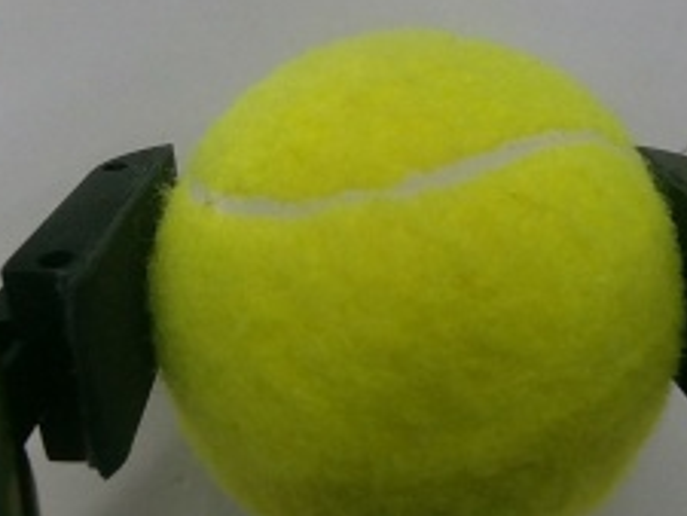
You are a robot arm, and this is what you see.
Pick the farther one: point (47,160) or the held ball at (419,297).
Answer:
point (47,160)
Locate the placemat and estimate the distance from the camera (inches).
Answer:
Not in this picture
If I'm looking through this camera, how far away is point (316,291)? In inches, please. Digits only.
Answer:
2.4
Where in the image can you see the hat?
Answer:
Hat not visible
